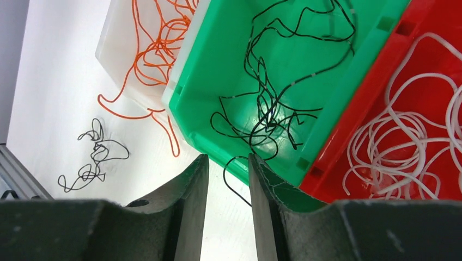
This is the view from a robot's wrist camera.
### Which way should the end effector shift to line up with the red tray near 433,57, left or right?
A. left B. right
B

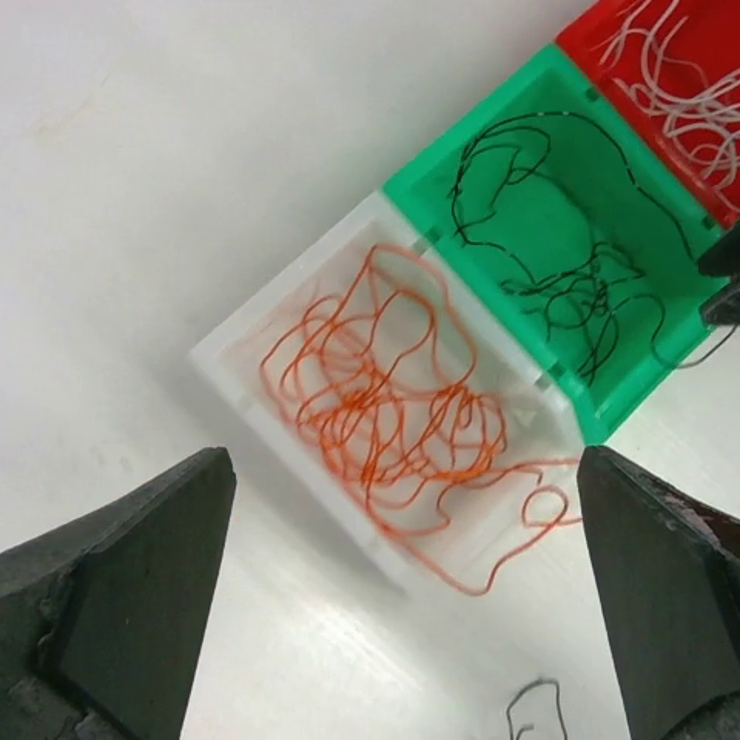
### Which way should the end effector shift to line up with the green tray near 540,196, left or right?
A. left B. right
B

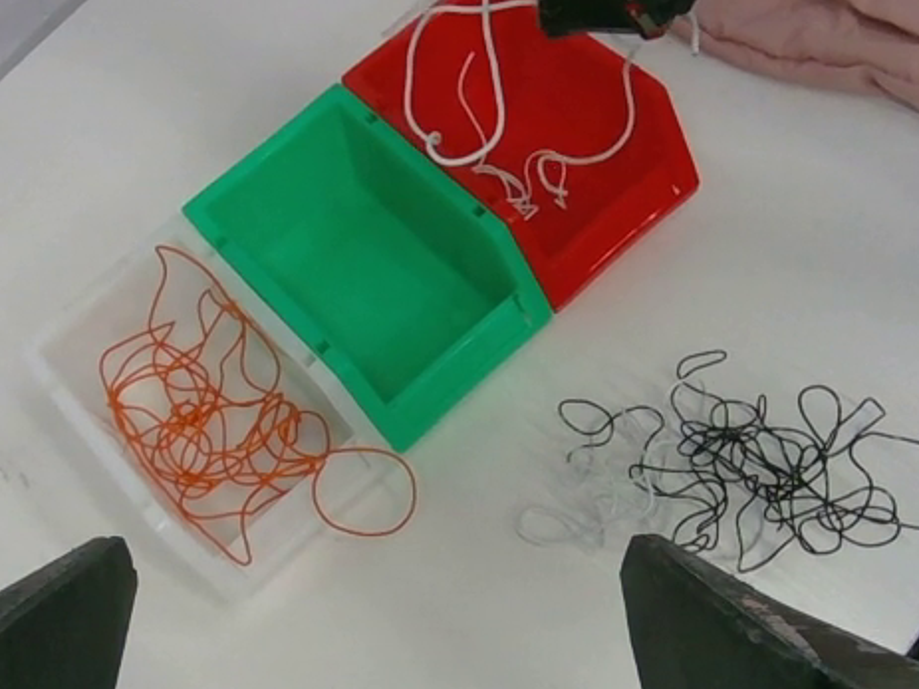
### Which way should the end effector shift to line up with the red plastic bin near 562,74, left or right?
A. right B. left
A

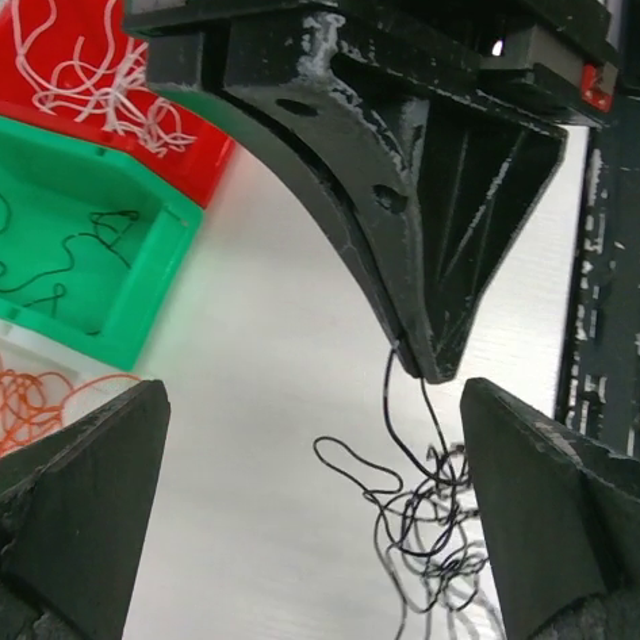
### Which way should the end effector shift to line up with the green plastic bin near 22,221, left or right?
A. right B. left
B

